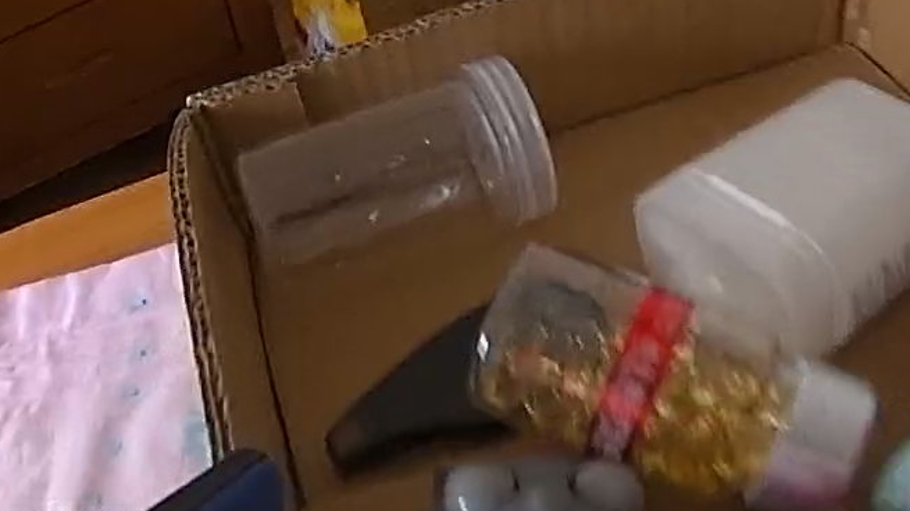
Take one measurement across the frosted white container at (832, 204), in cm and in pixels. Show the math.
Physical size ~ 6.4 cm
Edges: (745, 131), (888, 302)
Size in the image = sqrt((888 - 745)**2 + (302 - 131)**2) = 223 px
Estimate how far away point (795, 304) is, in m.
0.256
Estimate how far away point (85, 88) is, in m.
1.041
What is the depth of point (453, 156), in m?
0.311
